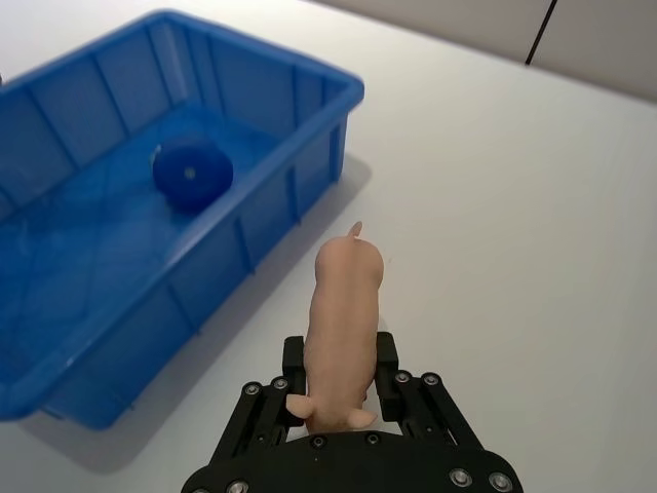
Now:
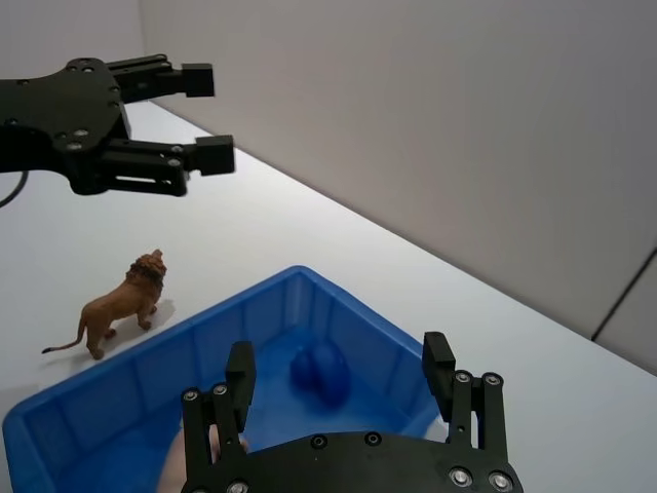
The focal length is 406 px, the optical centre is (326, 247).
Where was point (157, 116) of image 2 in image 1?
out of view
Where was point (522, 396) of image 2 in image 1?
[449, 122]
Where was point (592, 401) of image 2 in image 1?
[523, 114]
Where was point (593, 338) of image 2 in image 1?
[527, 61]
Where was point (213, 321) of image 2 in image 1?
[57, 81]
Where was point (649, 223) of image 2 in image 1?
out of view
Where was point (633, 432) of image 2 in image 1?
[563, 132]
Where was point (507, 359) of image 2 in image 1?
[433, 93]
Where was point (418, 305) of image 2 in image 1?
[332, 61]
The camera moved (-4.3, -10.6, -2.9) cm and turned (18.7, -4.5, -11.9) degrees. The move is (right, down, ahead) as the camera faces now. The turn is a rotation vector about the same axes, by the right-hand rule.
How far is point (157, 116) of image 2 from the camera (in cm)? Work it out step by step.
Same point in image 1: out of view, so can't triangulate
Estimated depth ≈ 84.2 cm
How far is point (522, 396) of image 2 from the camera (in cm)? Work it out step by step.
Same point in image 1: (449, 122)
Lens distortion: small
Corrected for the turn = (449, 122) rotated by (-18.7, 4.5, 11.9) degrees = (489, 287)
Disparity in y = 287 - 396 = -109 px
Pixels from centre = 287 - 247 = 40 px
Depth = (focal length * move down - pixels from centre * move ahead) / disparity = (406 * (-10.6) - 40 * (-2.9)) / (-109) = (-4303.6 - (-116)) / (-109) = -4187.6 / (-109) = 38.4 cm
